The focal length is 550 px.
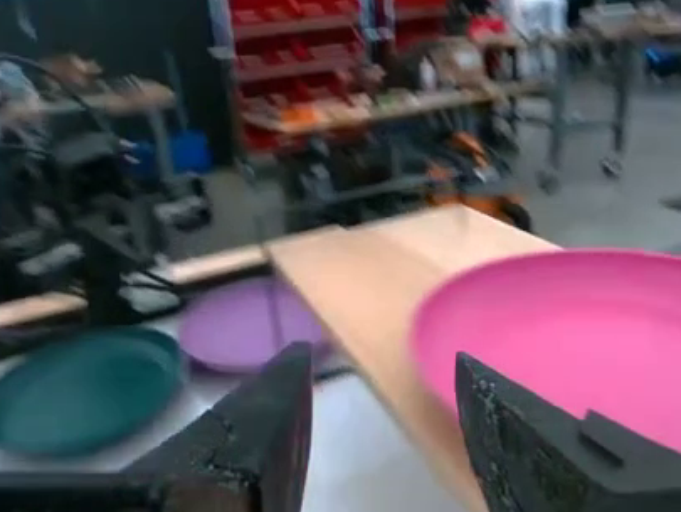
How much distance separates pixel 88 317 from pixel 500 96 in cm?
305.4

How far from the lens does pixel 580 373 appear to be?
0.908 feet

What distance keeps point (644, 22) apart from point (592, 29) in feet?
1.319

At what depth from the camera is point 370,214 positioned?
10.227 ft

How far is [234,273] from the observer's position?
76.1cm

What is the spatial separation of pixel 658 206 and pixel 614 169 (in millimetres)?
627

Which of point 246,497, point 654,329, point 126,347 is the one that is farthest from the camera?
point 126,347

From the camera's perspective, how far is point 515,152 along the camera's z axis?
387.9 centimetres

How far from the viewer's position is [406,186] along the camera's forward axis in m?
3.442

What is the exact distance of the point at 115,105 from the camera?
249.0cm

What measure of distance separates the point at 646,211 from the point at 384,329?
319.0cm

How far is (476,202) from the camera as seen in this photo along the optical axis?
240.0 centimetres

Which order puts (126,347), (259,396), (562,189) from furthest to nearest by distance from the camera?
(562,189) → (126,347) → (259,396)

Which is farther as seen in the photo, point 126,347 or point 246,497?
point 126,347

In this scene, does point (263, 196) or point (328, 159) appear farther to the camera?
point (263, 196)

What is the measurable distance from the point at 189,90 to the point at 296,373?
3840 mm

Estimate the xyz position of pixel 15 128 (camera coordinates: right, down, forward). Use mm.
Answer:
(-1449, -566, 2372)

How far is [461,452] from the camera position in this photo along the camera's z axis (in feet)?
0.745

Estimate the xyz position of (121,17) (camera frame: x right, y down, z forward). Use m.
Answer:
(-1.399, -1.519, 3.435)

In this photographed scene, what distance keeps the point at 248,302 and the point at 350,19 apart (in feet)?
10.817

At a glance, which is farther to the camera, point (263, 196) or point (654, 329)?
point (263, 196)

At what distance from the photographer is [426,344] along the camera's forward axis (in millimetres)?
285

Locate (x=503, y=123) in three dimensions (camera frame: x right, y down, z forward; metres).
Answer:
(1.098, -0.890, 3.721)
